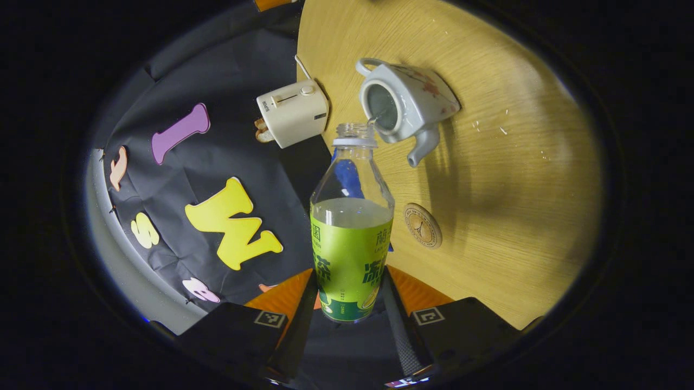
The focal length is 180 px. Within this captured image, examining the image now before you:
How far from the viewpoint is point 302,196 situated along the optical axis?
1.838ft

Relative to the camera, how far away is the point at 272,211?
544 mm

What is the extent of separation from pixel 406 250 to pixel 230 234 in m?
0.609

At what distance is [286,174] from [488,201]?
542 mm

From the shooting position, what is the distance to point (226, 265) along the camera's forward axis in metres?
0.526

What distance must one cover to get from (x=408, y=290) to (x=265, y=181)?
1.790ft

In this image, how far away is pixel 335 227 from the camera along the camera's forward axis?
0.313 ft

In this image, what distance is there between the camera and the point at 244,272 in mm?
551

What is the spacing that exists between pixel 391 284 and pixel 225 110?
70.9cm

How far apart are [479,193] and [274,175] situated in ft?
1.796

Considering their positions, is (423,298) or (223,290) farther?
(223,290)

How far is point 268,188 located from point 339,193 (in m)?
0.501

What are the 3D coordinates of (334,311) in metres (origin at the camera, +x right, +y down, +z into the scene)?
(-0.010, 0.112, 0.117)

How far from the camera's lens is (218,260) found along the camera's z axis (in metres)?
0.516

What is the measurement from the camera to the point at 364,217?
0.096m

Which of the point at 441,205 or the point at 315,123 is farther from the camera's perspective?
the point at 315,123

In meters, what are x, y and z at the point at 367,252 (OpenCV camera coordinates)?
(0.012, 0.038, 0.098)

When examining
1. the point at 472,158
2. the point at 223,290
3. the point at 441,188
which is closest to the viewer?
the point at 472,158

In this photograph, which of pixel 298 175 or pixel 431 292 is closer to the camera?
pixel 431 292

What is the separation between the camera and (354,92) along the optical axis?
0.277 metres

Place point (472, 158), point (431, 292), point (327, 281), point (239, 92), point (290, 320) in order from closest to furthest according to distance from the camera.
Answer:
point (290, 320)
point (431, 292)
point (327, 281)
point (472, 158)
point (239, 92)

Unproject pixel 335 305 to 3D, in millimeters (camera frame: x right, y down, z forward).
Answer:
(-9, 102, 115)

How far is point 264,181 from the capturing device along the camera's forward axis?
0.522 metres
